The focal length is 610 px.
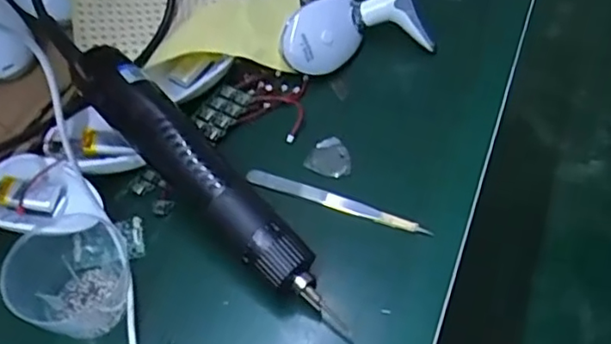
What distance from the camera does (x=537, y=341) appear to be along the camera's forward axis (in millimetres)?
1076

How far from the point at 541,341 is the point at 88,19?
37.32 inches

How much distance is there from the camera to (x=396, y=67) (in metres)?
0.479

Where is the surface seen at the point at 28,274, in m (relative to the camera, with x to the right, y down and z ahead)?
(-0.164, 0.061, 0.359)

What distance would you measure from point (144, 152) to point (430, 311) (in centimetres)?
19.8

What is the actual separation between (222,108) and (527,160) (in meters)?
1.044

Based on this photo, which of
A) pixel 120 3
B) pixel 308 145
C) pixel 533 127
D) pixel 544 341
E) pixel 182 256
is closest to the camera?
pixel 182 256

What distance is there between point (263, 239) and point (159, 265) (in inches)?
2.99

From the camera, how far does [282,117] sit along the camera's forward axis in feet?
1.436

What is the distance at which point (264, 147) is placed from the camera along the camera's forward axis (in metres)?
0.422

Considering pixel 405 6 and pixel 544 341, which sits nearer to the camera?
pixel 405 6

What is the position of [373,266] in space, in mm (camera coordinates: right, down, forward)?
(42, 57, 369)

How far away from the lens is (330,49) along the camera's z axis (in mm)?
447

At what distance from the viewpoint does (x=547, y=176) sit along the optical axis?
132.6 cm

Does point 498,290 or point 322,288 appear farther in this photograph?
point 498,290

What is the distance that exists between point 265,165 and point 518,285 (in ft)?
2.703

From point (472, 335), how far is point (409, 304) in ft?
2.681

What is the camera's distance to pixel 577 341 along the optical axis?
105.9 centimetres

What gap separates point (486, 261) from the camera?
110.8 cm

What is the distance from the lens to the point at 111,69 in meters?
0.382

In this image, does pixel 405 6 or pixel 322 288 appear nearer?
pixel 322 288

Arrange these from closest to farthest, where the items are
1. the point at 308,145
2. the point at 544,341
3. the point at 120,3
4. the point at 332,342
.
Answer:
1. the point at 332,342
2. the point at 308,145
3. the point at 120,3
4. the point at 544,341

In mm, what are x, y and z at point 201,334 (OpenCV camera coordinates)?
(-59, 93, 346)
